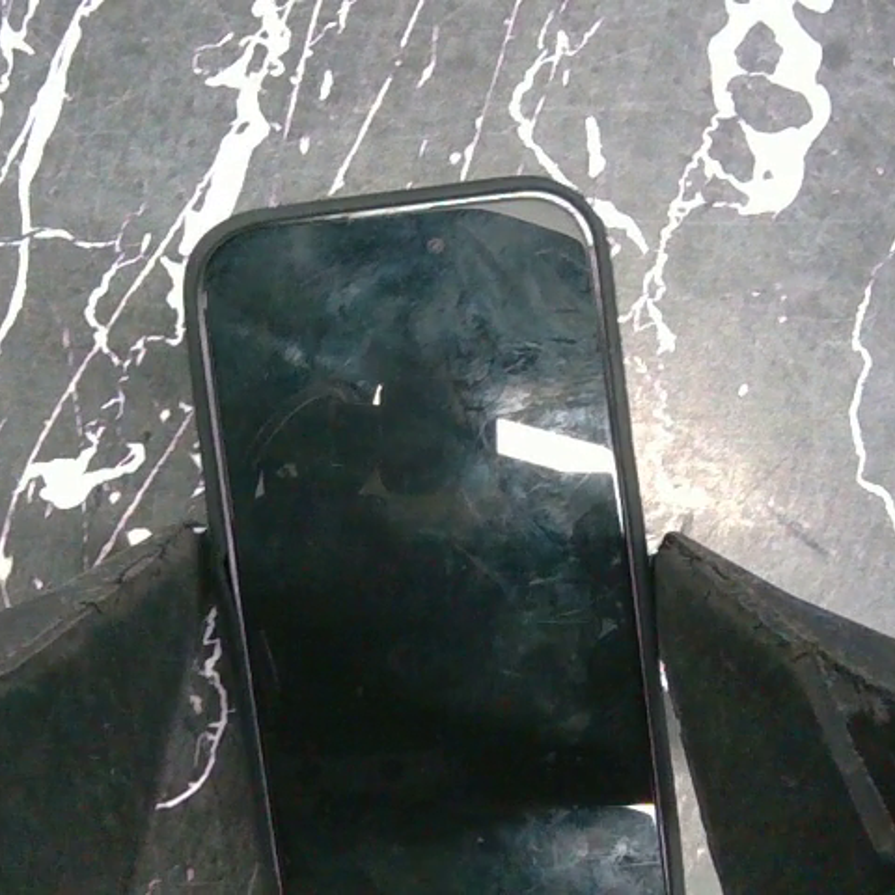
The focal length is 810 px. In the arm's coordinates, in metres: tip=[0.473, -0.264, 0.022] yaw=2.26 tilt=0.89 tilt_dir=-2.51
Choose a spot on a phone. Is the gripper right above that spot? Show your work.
Phone: pixel (426, 467)
Going straight down, the gripper lands at: (423, 551)
Error right in the picture ~ 0.000 m
Error up in the picture ~ 0.016 m
Picture right, in the arm's axes = (cos(yaw), sin(yaw)) = (cos(2.26), sin(2.26)) = (-0.636, 0.772)
Picture up, in the arm's axes = (-sin(yaw), cos(yaw)) = (-0.772, -0.636)
Move = error right * picture right + error up * picture up = 0.000 * (-0.636, 0.772) + 0.016 * (-0.772, -0.636) = (-0.012, -0.010) m
Goal = tip + move = (0.473, -0.264) + (-0.012, -0.010) = (0.461, -0.274) m
Distance to move = sqrt((-0.012)**2 + (-0.010)**2) = 0.016 m
Lined up (within 0.02 m)? 0.016 < 0.02, so yes
